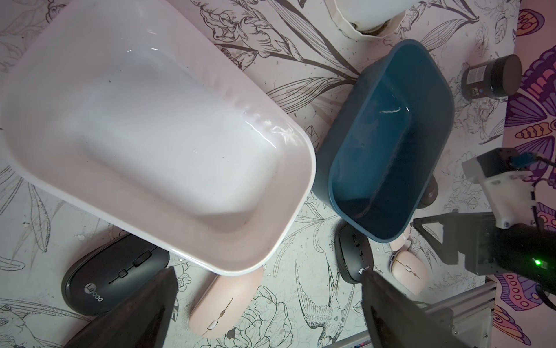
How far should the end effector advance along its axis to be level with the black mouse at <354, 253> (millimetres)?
164 millimetres.
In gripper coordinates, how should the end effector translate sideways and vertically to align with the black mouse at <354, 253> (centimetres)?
13.8 centimetres to the right, 16.7 centimetres down.
